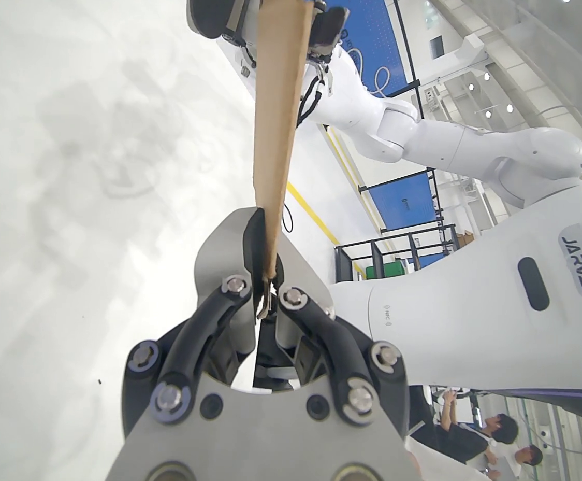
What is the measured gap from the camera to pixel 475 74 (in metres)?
4.626

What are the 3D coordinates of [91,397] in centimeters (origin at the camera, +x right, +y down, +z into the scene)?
(-18.1, 14.4, 20.4)

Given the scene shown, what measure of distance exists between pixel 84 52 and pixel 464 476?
115.0 centimetres

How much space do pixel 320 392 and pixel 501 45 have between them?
248.41 inches

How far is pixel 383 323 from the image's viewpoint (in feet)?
1.602

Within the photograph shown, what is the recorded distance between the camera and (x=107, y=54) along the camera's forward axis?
273mm

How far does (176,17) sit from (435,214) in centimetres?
448.4

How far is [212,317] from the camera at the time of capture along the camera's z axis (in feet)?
0.254

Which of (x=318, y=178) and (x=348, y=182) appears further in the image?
(x=348, y=182)

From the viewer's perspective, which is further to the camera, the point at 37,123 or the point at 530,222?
the point at 530,222

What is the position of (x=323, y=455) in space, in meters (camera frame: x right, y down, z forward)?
(0.007, 0.044, 0.051)

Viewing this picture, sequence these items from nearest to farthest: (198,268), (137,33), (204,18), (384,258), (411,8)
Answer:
(198,268) < (204,18) < (137,33) < (384,258) < (411,8)

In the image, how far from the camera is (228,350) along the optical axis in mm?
84

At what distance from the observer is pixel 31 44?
7.71 inches

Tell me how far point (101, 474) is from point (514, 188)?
0.711m

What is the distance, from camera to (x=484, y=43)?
4.184 m

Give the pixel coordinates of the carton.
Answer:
(276,109)

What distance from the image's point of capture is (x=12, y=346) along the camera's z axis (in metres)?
0.160
